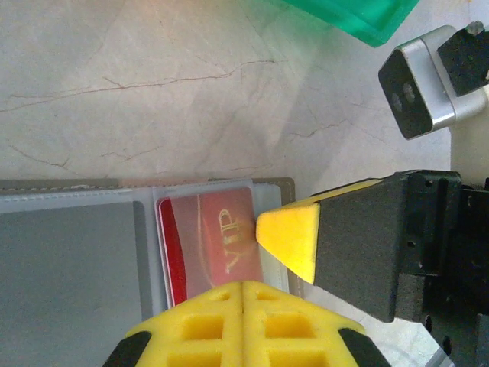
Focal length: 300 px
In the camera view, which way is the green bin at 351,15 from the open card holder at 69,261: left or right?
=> right
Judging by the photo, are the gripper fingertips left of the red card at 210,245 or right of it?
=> right
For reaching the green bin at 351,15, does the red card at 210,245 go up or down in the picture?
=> up
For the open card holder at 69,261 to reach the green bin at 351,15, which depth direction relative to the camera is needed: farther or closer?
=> farther
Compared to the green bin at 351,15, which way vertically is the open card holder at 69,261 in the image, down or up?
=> down
